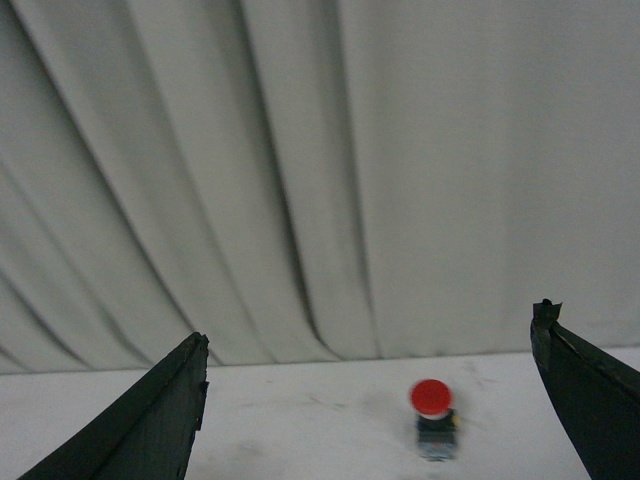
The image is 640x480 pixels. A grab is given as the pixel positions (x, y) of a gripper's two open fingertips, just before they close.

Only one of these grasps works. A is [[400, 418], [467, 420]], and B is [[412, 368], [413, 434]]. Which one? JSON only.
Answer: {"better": "A", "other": "blocked"}

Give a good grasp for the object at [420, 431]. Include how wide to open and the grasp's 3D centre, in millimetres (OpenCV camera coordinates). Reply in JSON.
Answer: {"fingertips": [[401, 418], [466, 414]], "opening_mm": 59, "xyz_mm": [105, 160, 369]}

